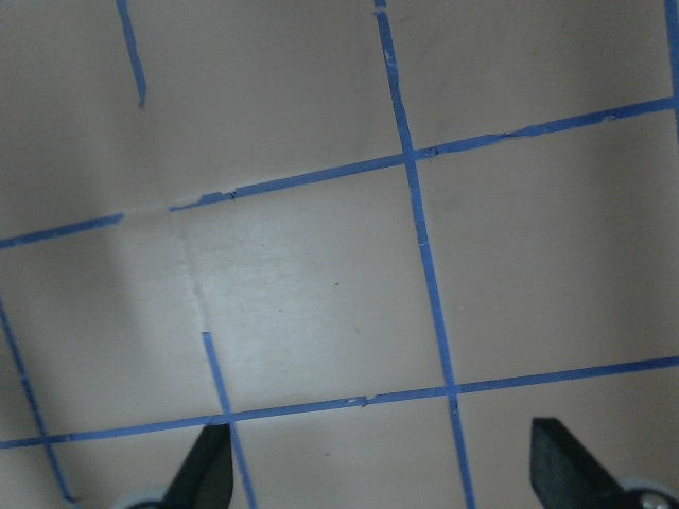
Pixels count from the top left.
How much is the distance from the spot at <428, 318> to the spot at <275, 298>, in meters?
0.159 m
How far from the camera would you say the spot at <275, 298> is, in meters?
0.516 m
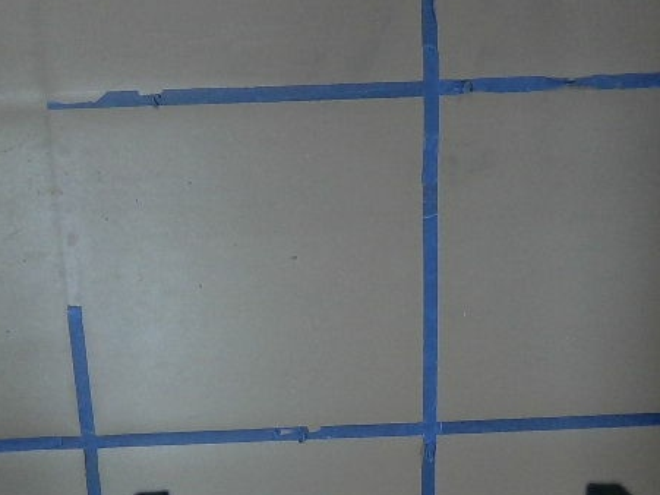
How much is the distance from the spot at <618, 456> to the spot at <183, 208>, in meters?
0.364 m
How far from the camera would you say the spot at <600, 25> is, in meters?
0.445 m
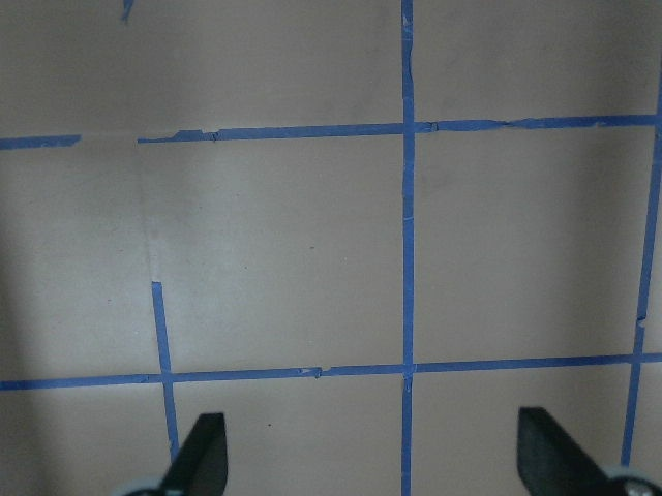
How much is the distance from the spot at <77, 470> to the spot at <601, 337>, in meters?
0.570 m
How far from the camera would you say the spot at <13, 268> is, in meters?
0.465 m
